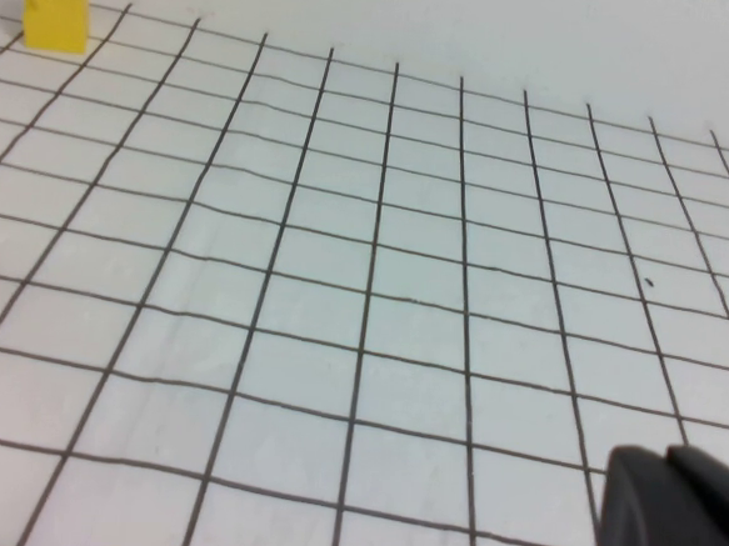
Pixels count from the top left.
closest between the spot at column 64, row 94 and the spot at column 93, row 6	the spot at column 64, row 94
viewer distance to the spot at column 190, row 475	256 mm
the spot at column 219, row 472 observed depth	259 mm
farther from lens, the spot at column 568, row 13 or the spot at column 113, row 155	the spot at column 568, row 13
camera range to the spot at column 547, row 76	524 mm
